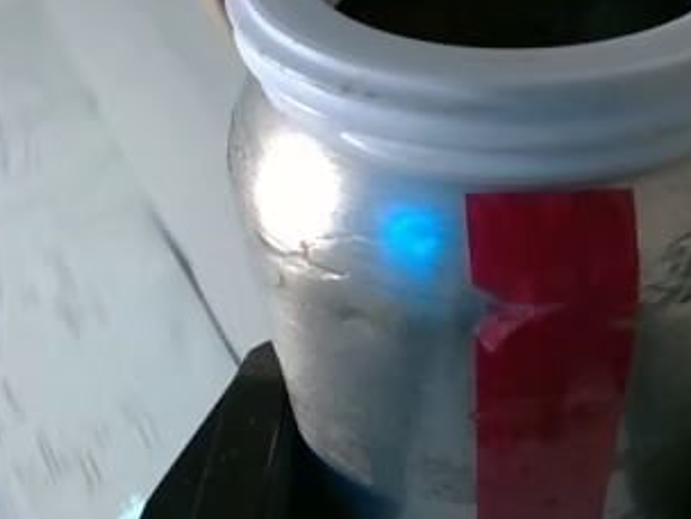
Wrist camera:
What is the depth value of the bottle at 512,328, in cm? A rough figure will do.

That's 7 centimetres.

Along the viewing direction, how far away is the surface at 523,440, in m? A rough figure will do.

I'd say 0.07 metres.

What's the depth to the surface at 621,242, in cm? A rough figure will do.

It's about 6 centimetres away.

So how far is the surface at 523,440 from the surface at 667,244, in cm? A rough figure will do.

It comes to 2 centimetres.

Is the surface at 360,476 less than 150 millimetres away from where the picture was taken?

yes

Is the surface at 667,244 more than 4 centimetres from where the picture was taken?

yes

